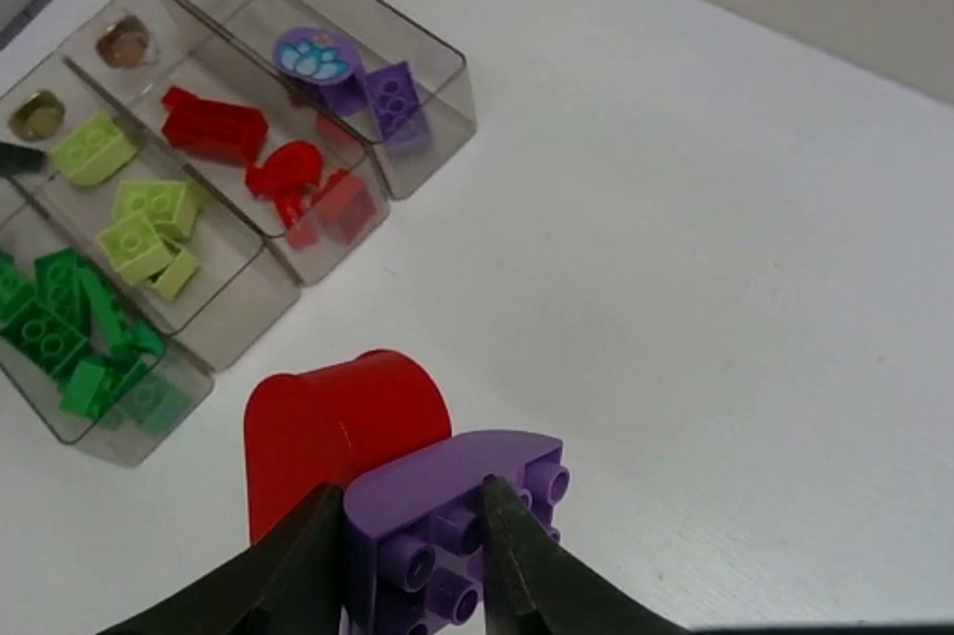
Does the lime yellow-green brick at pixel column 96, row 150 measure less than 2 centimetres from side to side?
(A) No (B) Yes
(A) No
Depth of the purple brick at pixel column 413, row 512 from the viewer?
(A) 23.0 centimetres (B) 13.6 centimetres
(B) 13.6 centimetres
